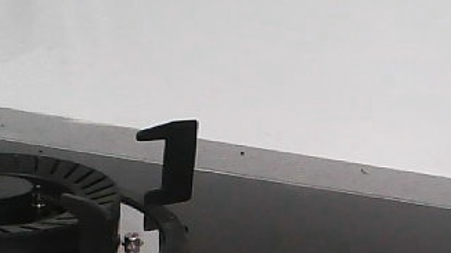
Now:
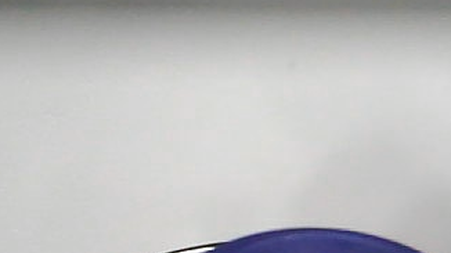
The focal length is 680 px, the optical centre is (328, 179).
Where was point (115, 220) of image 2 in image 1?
[367, 4]
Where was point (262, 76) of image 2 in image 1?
out of view
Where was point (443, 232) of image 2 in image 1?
out of view
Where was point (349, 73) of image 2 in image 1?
out of view
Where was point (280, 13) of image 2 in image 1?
out of view
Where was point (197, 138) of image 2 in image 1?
out of view
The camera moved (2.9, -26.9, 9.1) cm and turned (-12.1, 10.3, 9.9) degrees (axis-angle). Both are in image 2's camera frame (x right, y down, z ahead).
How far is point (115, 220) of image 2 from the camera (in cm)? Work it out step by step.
Same point in image 1: (367, 4)
Lens distortion: small
Without the rotation = (367, 4) rotated by (12.1, -10.3, -9.9) degrees = (196, -156)
Disparity in y = -156 - 220 = -376 px
Pixels from centre = -156 - 179 = -335 px
Depth = (focal length · move down - pixels from centre · move ahead) / disparity = (680 · (-26.9) - (-335) · 9.1) / (-376) = (-18292 - (-3048.5)) / (-376) = -15243.5 / (-376) = 40.5 cm
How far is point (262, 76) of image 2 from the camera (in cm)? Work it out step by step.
Same point in image 1: out of view, so can't triangulate
Estimated depth ≈ 37.7 cm
